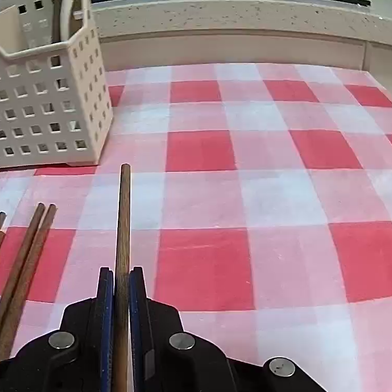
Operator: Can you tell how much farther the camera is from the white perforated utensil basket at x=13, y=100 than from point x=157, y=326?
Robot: Just about 4.5 in.
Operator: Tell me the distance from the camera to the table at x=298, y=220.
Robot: I'd estimate 8.2 in.
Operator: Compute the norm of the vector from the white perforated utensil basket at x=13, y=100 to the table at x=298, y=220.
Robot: I get 8.7 in.
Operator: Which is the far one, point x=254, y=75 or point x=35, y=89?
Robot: The farther one is point x=254, y=75.
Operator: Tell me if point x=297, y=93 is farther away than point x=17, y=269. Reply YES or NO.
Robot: YES
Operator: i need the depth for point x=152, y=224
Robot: It's 8.2 in away.
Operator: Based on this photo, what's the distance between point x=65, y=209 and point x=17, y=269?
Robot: About 2.3 in, straight-line.
